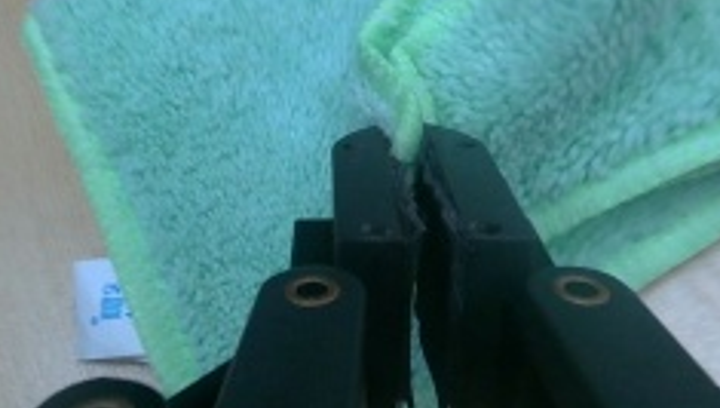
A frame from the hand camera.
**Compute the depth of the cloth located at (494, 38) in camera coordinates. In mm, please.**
Close to 93 mm.

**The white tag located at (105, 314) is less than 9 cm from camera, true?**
no

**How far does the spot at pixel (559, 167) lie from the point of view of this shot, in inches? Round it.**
Around 4 in.

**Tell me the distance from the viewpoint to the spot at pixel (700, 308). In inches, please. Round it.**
Around 5 in.

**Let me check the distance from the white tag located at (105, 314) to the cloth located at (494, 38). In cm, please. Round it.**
About 10 cm, straight-line.

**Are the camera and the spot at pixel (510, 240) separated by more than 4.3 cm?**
yes

